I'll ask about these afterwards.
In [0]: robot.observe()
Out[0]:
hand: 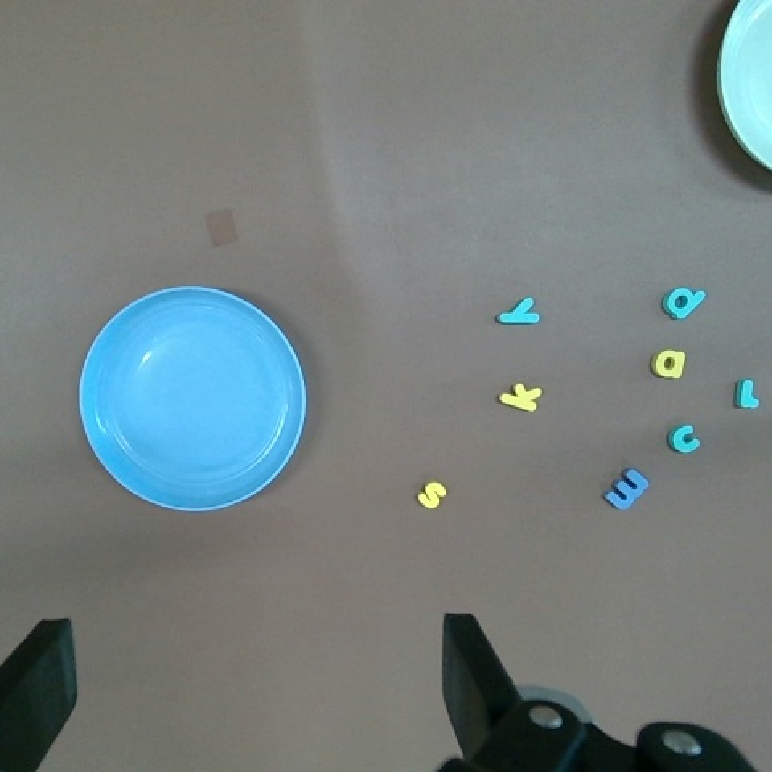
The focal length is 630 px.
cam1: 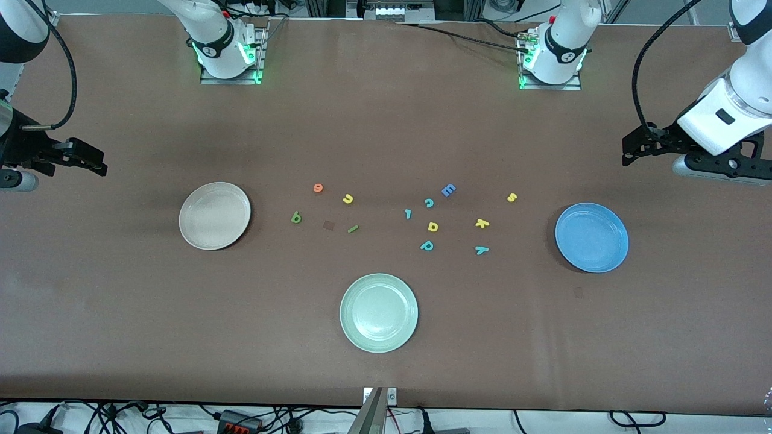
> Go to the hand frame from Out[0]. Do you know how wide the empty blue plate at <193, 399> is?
0.199 meters
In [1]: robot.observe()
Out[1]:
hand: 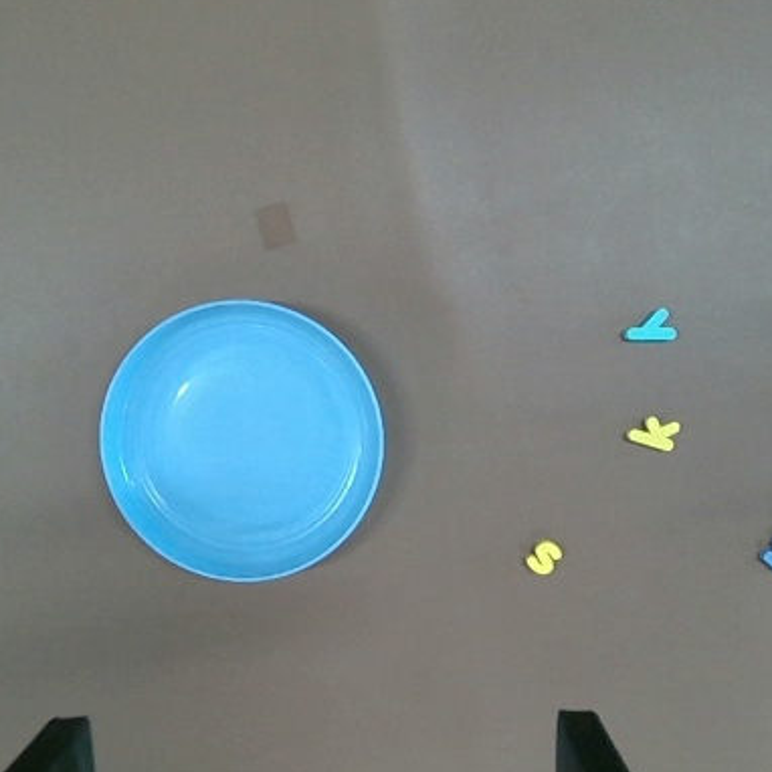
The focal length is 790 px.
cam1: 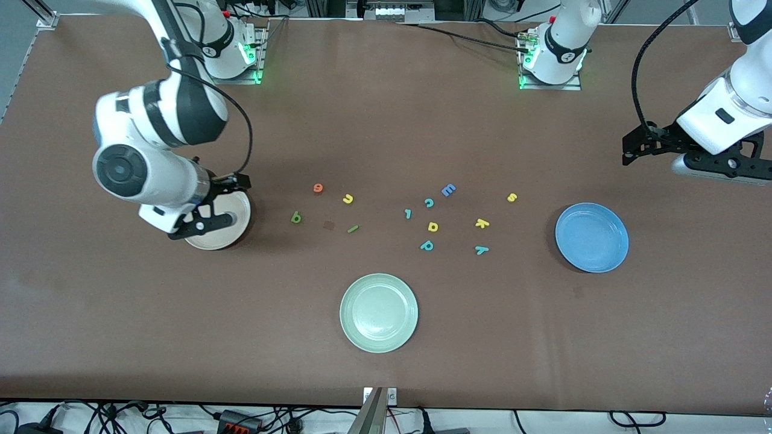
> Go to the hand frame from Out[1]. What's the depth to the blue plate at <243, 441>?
0.563 meters
